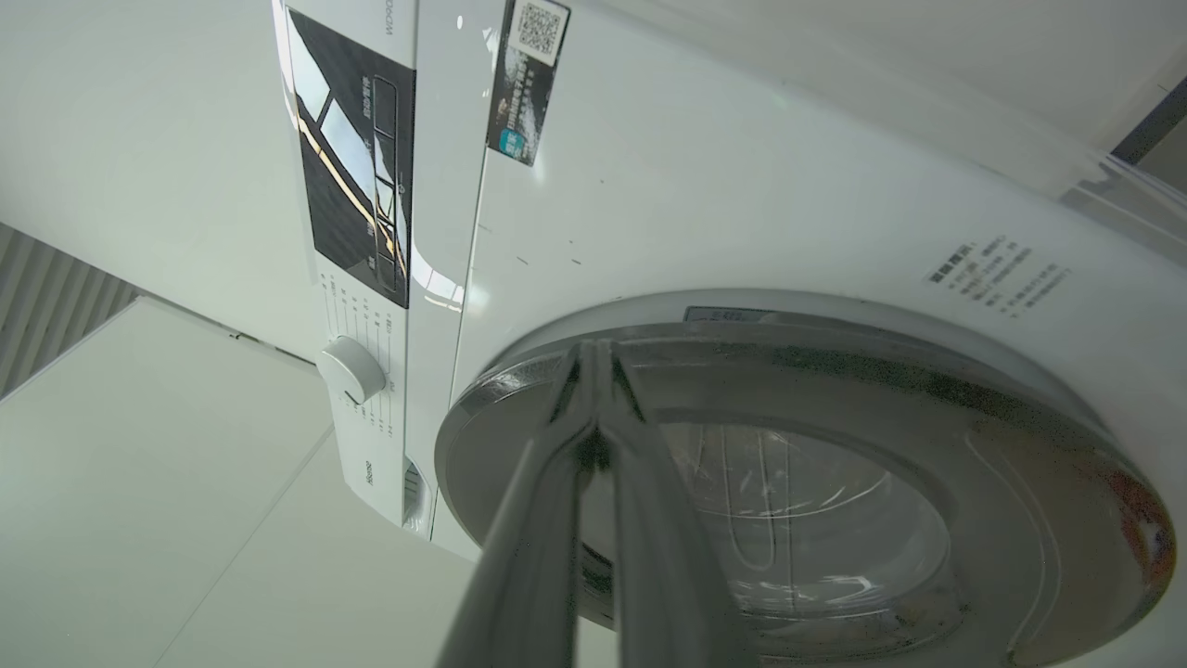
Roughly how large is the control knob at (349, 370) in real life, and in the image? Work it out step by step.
Physical size ≈ 5.4 cm
Opposite edges: (330, 343), (369, 398)
Apparent size = √((369 − 330)² + (398 − 343)²) = 67 px
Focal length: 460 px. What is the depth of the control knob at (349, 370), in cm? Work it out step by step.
Distance = focal length × physical size ÷ apparent size = 460 × 5.4 ÷ 67 = 37.1 cm
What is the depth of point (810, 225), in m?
0.211
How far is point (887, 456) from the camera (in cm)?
25.1
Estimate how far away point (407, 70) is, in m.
0.218
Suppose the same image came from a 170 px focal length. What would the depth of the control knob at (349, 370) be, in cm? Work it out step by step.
Distance = focal length × physical size ÷ apparent size = 170 × 5.4 ÷ 67 = 13.7 cm
